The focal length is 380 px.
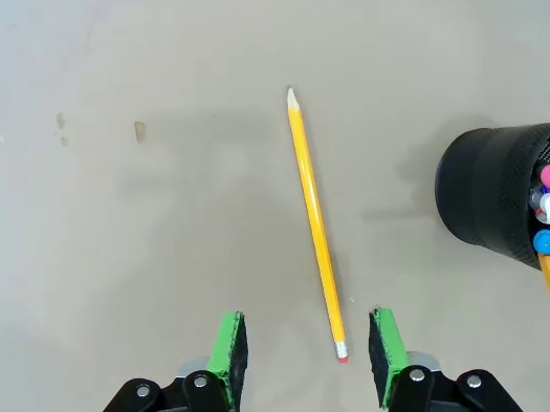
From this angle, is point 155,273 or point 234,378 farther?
point 155,273

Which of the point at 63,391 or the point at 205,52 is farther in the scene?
the point at 63,391

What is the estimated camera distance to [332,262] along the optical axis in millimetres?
236

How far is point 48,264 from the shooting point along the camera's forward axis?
22.9 cm

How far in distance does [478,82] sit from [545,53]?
7.7 centimetres

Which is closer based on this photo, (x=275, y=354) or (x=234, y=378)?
(x=234, y=378)

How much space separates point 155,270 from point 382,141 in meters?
0.165

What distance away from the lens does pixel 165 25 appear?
21.6 centimetres

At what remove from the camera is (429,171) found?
23.2 centimetres

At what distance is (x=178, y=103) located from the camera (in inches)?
8.73

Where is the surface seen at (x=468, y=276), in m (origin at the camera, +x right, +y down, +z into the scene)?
(0.136, 0.048, 0.240)

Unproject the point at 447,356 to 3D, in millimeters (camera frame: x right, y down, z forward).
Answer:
(128, 111, 247)

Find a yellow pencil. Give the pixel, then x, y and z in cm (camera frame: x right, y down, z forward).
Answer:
[314,220], at (2.4, 0.9, 22.8)

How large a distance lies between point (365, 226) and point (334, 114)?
2.84 inches

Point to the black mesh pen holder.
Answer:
(531, 195)

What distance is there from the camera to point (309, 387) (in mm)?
245

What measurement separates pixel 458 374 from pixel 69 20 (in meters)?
0.383

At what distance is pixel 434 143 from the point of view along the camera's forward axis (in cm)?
23.0

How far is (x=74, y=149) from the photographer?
0.222m
